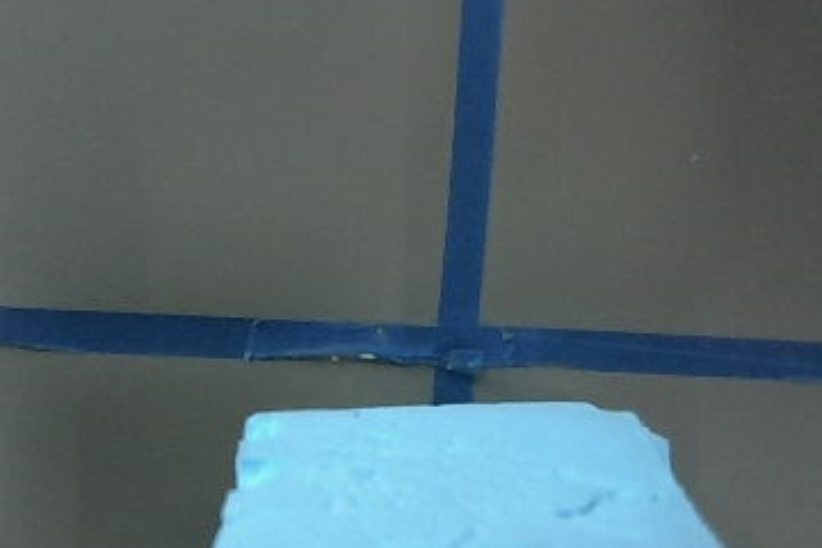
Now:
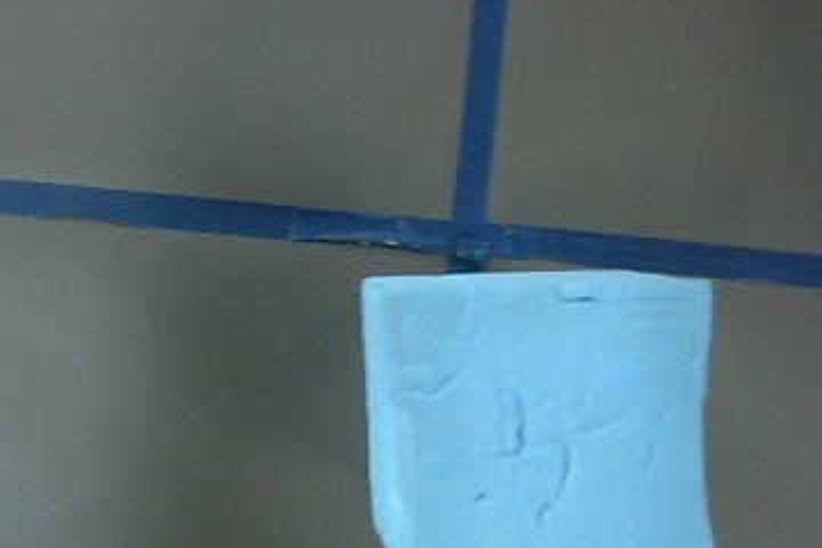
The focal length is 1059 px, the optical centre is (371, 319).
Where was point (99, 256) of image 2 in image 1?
[16, 390]
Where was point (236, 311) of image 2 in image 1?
[184, 447]
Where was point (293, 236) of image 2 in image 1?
[249, 354]
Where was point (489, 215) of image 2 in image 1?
[484, 319]
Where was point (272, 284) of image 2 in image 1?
[227, 412]
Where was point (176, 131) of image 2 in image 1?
[104, 236]
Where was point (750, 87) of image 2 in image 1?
[783, 154]
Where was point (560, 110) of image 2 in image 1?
[561, 191]
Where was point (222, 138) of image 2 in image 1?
[159, 241]
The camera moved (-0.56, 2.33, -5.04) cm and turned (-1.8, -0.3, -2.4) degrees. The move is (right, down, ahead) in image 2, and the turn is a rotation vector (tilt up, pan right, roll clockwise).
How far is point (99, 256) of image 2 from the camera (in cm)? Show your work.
Match in image 1: (16, 390)
Lens distortion: small
Corrected for the turn = (16, 390) rotated by (1.8, 0.3, 2.4) degrees = (21, 342)
Shift in y = 342 − 256 = 86 px
Pixels from centre = 342 − 319 = 23 px
Depth = (focal length × move down − pixels from centre × move ahead) ÷ shift = (1059 × 2.33 − 23 × (-5.04)) ÷ 86 = (2467.47 − (-115.92)) ÷ 86 = 2583.39 ÷ 86 = 30.0 cm
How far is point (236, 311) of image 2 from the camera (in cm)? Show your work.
Match in image 1: (184, 447)
Lens distortion: small
Corrected for the turn = (184, 447) rotated by (1.8, 0.3, 2.4) degrees = (186, 405)
Shift in y = 405 − 311 = 94 px
Pixels from centre = 405 − 319 = 86 px
Depth = (focal length × move down − pixels from centre × move ahead) ÷ shift = (1059 × 2.33 − 86 × (-5.04)) ÷ 94 = (2467.47 − (-433.44)) ÷ 94 = 2900.91 ÷ 94 = 30.9 cm
